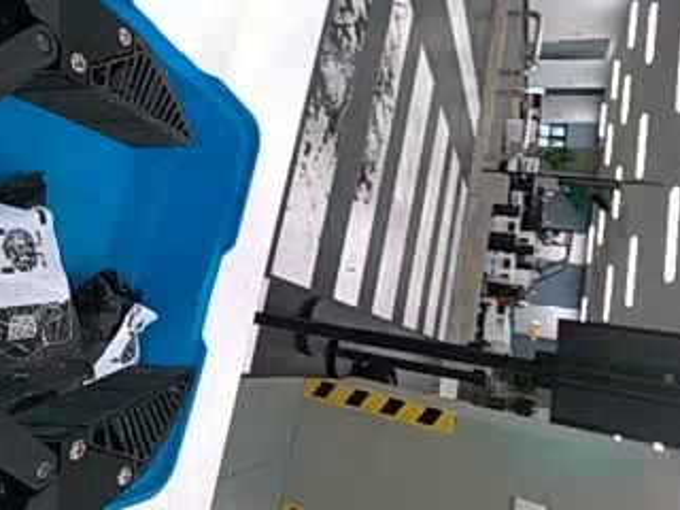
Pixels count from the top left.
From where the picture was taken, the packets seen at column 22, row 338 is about 0.9 ft away.
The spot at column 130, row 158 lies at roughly 1.3 ft from the camera.
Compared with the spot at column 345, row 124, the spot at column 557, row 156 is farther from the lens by 23.8 ft.
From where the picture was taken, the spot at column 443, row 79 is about 14.7 ft away.
